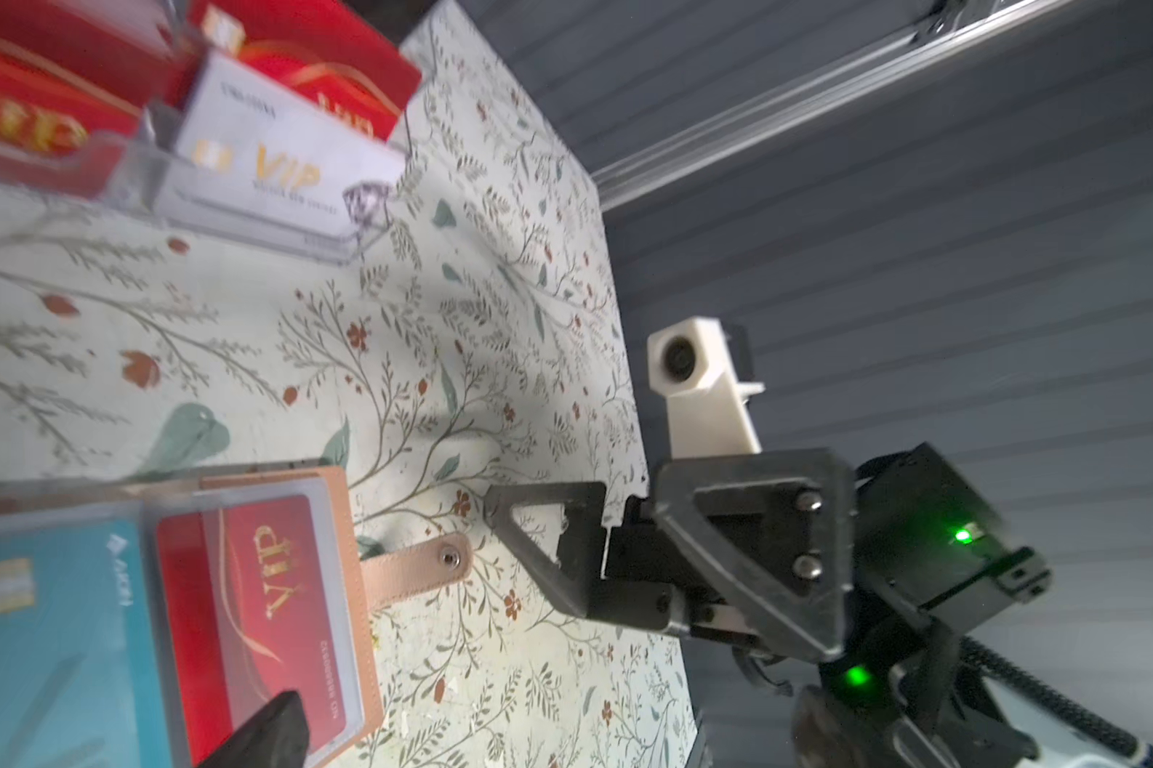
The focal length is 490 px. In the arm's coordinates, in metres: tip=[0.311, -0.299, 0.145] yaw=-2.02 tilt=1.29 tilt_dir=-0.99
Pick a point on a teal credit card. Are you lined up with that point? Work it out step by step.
Teal credit card: pixel (10, 755)
Spot straight below the gripper: (195, 723)
Error right in the image: about -0.039 m
Error up in the image: about -0.005 m
Image right, in the arm's axes = (cos(yaw), sin(yaw)) = (cos(-2.02), sin(-2.02)) = (-0.434, -0.901)
Image up, in the arm's axes = (-sin(yaw), cos(yaw)) = (0.901, -0.434)
Move = error right * image right + error up * image up = -0.039 * (-0.434, -0.901) + (-0.005) * (0.901, -0.434) = (0.012, 0.037) m
Target = tip + move = (0.311, -0.299) + (0.012, 0.037) = (0.323, -0.262) m
Length of the move = sqrt(0.012^2 + 0.037^2) = 0.039 m
Lined up (within 0.02 m)? 0.039 >= 0.02, so no
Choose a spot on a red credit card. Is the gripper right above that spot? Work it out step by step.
Red credit card: pixel (248, 604)
Spot straight below the gripper: (195, 723)
Error right in the image: about 0.008 m
Error up in the image: about 0.033 m
Image right, in the arm's axes = (cos(yaw), sin(yaw)) = (cos(-2.02), sin(-2.02)) = (-0.434, -0.901)
Image up, in the arm's axes = (-sin(yaw), cos(yaw)) = (0.901, -0.434)
Move = error right * image right + error up * image up = 0.008 * (-0.434, -0.901) + 0.033 * (0.901, -0.434) = (0.026, -0.022) m
Target = tip + move = (0.311, -0.299) + (0.026, -0.022) = (0.337, -0.321) m
Length of the move = sqrt(0.026^2 + (-0.022)^2) = 0.034 m
Lined up (within 0.02 m)? 0.034 >= 0.02, so no
